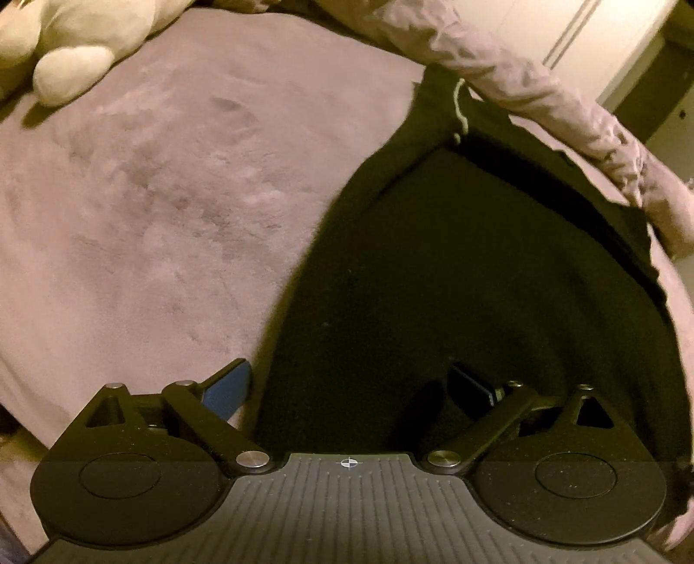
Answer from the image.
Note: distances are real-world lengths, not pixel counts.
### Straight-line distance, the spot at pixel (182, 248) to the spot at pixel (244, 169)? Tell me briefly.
81 mm

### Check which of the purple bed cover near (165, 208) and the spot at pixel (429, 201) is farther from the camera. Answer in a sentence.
It's the spot at pixel (429, 201).

